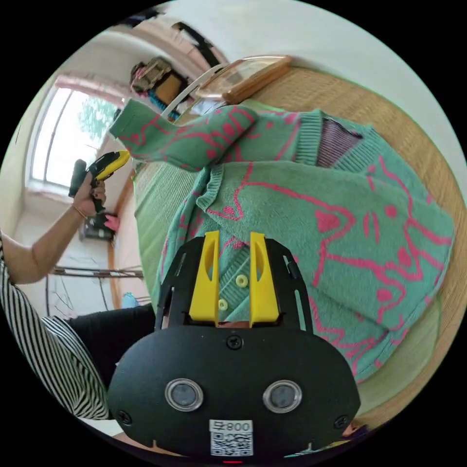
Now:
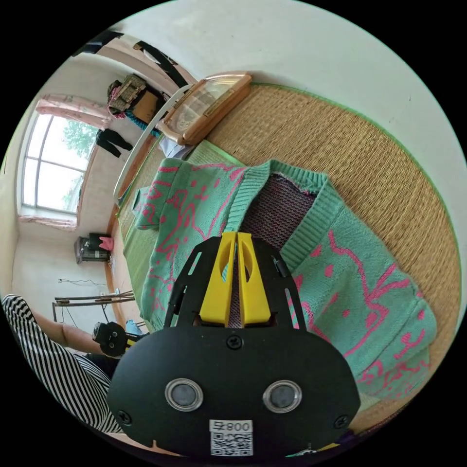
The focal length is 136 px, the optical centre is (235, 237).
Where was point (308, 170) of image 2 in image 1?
[351, 121]
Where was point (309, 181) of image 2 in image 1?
[354, 127]
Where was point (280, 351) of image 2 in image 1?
on the gripper
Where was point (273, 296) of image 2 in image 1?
on the gripper
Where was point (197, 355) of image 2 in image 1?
on the gripper
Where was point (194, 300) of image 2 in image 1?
on the gripper
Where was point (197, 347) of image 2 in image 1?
on the gripper
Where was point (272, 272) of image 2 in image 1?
on the gripper
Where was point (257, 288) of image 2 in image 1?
moved
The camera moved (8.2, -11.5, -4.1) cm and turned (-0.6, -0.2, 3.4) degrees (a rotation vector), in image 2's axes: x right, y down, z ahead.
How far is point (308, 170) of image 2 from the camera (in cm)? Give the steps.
In image 1: (351, 121)
Lens distortion: too large to triangulate
Estimated depth ≈ 15.6 cm
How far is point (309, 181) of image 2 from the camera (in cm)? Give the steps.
In image 1: (354, 127)
Lens distortion: too large to triangulate
Estimated depth ≈ 15.4 cm
